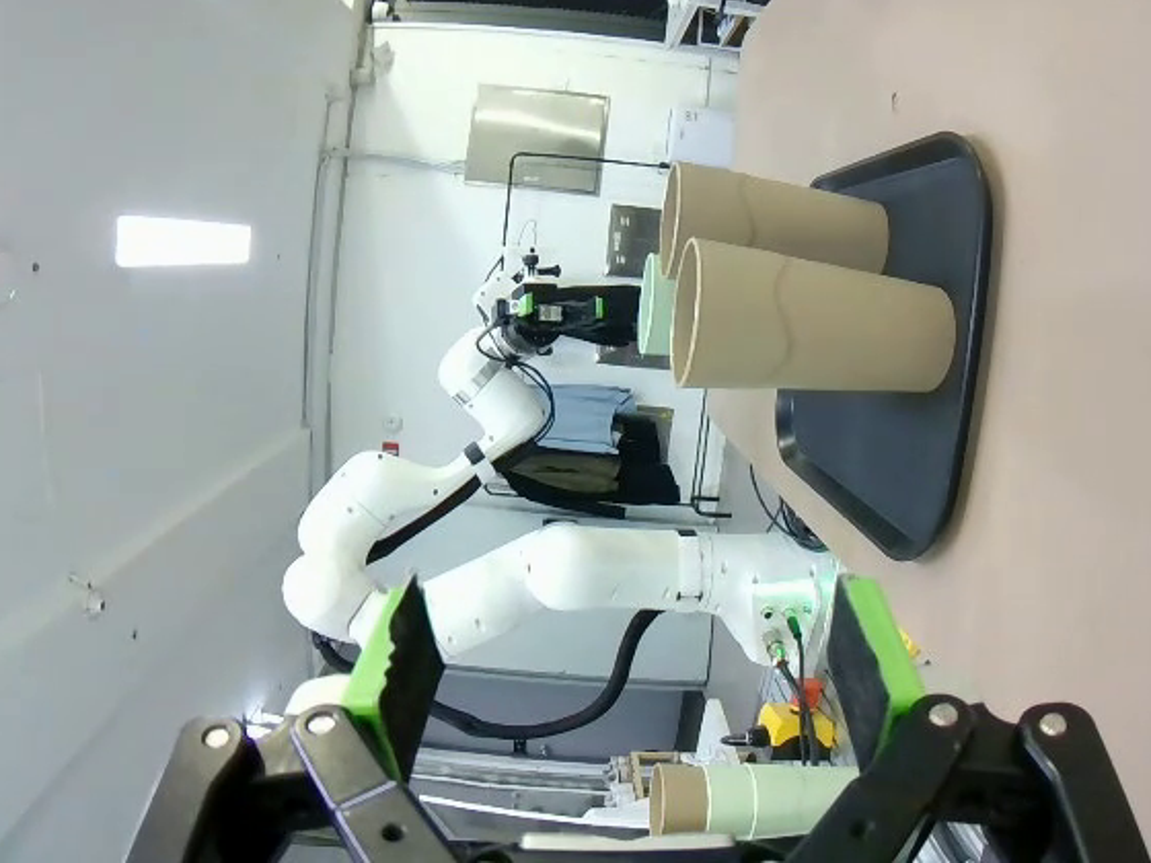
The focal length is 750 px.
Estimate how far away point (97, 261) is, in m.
2.056
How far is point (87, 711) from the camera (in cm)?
198.9
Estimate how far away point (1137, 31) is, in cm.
24.2
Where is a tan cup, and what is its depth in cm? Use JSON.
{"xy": [761, 319], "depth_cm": 38.8}
